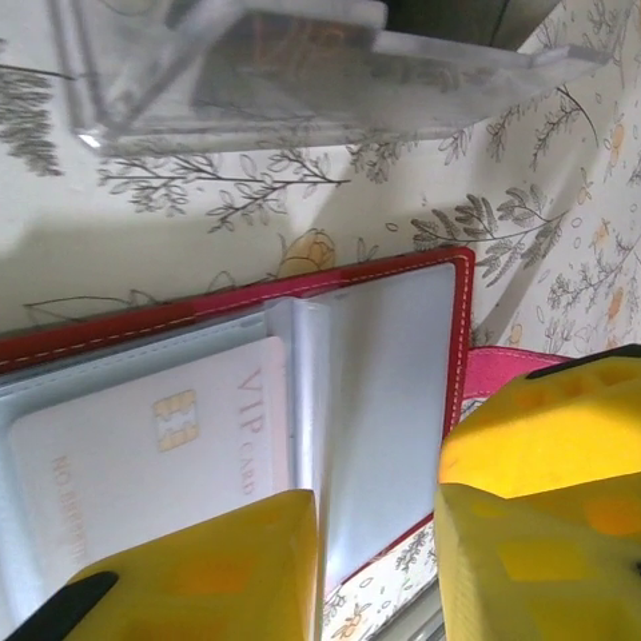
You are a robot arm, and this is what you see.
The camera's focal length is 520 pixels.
how far to strafe and how far to raise or lower to aim at the white card at column 135, row 453
A: right: 4.5 cm / up: 0.7 cm B: left: 4.5 cm / up: 0.7 cm

B

How far off is the wallet at column 383, row 387 from the hand's fingertips?
A: 13.2 cm B: 6.1 cm

B

Checking: how far is the white card at column 135, row 453 from my camera right now?
A: 9.8 cm B: 45.1 cm C: 16.3 cm D: 27.1 cm

A

